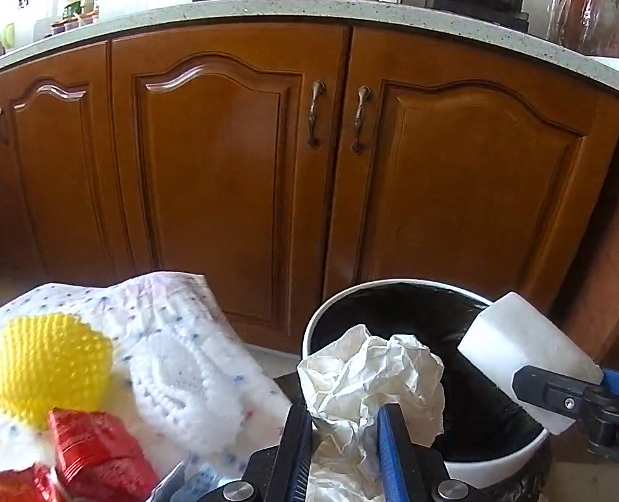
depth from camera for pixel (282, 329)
87.0 cm from the camera.

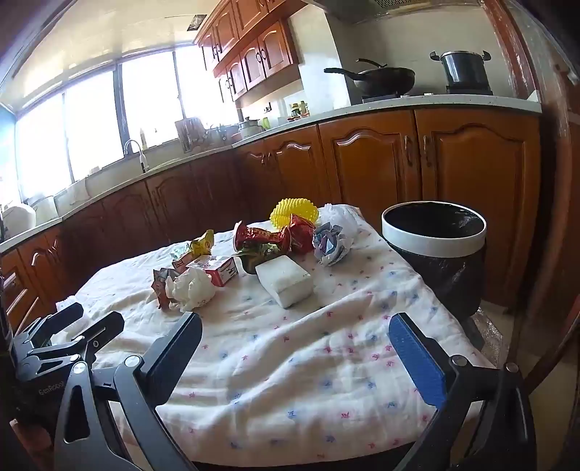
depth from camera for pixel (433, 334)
17.6 cm from the camera.

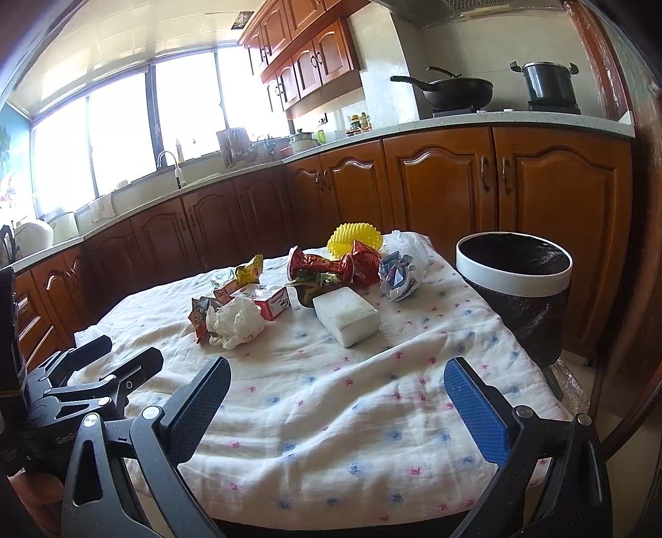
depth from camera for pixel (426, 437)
15.3 cm from the camera.

